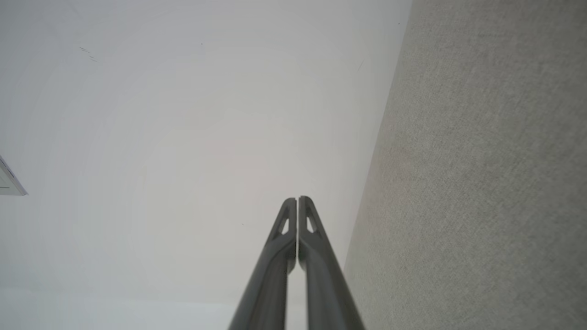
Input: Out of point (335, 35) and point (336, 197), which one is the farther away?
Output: Point (336, 197).
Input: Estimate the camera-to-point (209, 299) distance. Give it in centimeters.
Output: 84.4 cm.
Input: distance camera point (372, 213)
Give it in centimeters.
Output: 40.2 cm.
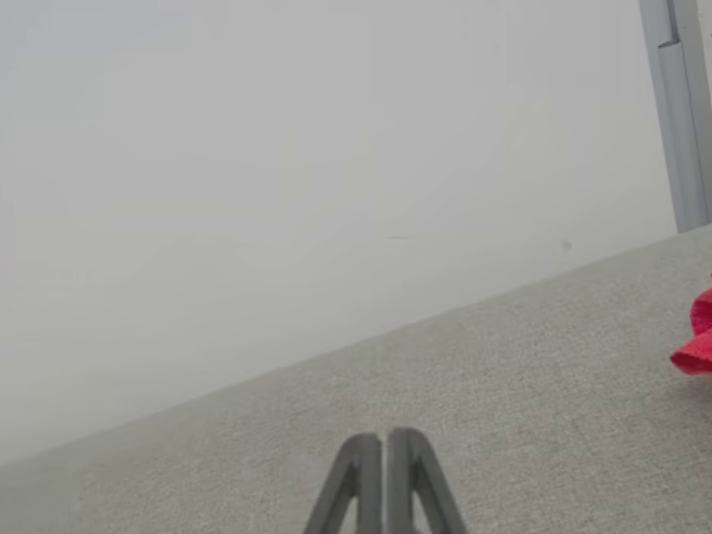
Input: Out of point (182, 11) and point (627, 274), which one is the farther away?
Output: Point (182, 11).
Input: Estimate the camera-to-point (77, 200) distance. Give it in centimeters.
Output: 63.8 cm.
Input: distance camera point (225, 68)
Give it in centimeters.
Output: 60.5 cm.
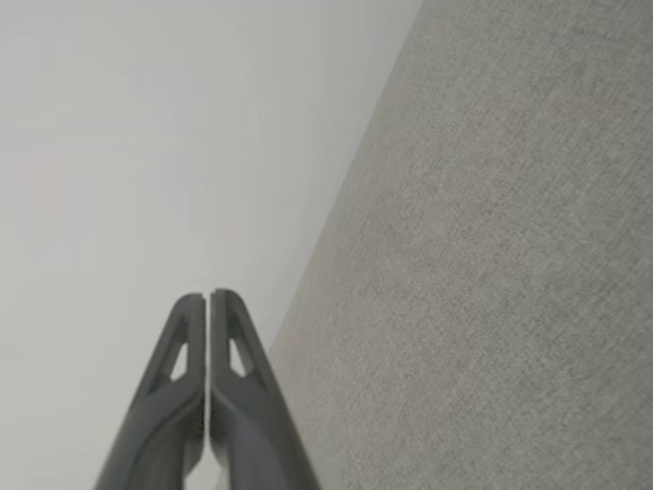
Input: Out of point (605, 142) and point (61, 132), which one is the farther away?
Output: Point (61, 132).
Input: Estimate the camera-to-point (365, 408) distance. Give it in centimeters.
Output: 32.1 cm.
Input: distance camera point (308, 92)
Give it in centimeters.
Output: 59.7 cm.
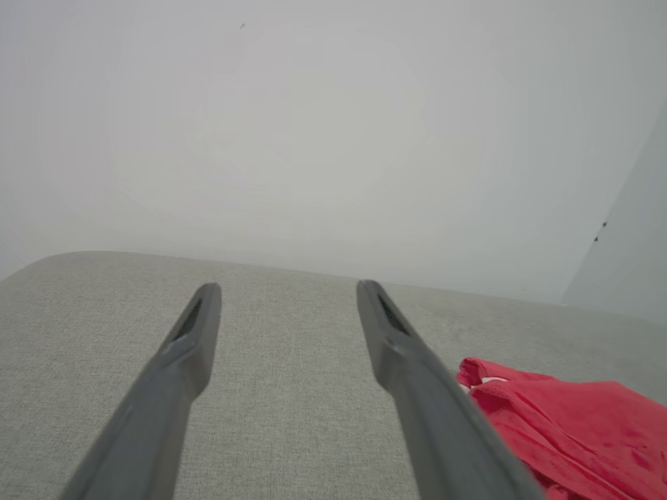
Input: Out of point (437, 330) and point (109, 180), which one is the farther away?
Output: Point (109, 180).
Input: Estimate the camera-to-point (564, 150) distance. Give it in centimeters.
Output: 70.0 cm.
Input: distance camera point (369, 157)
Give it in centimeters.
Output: 62.9 cm.
